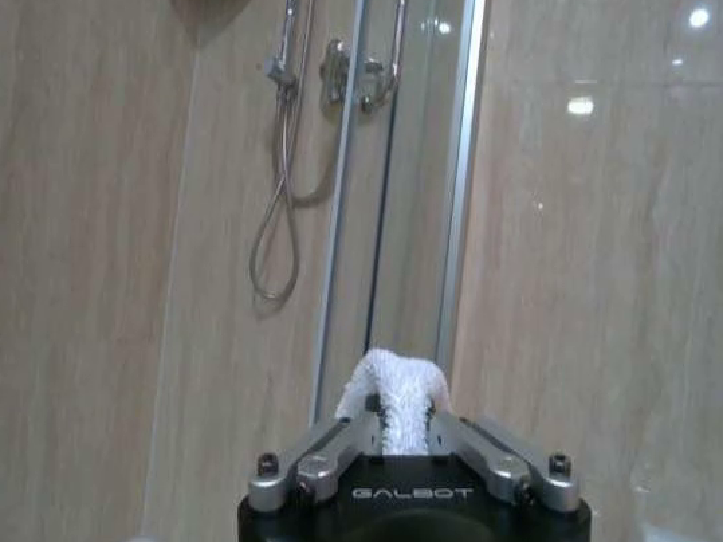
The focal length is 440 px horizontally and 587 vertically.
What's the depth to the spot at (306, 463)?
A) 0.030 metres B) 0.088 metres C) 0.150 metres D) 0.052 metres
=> C
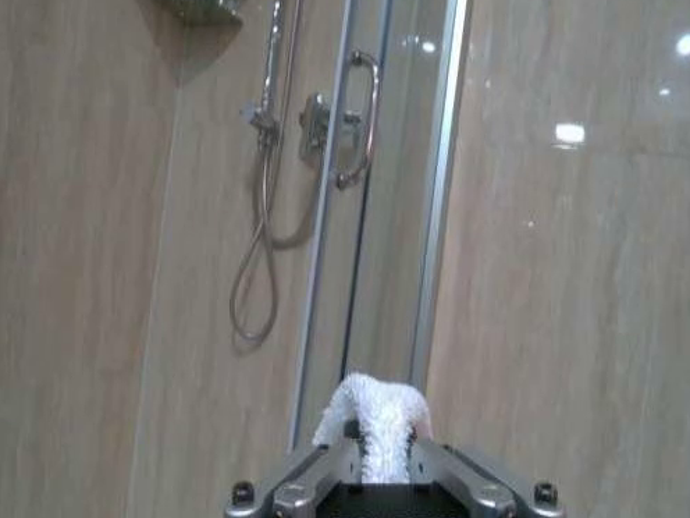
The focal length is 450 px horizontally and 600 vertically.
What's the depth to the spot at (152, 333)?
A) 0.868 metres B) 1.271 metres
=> B
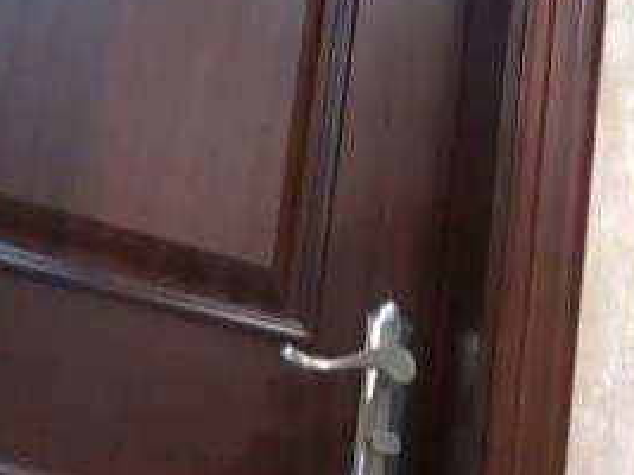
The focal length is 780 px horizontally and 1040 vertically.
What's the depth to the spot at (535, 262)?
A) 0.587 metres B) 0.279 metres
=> A
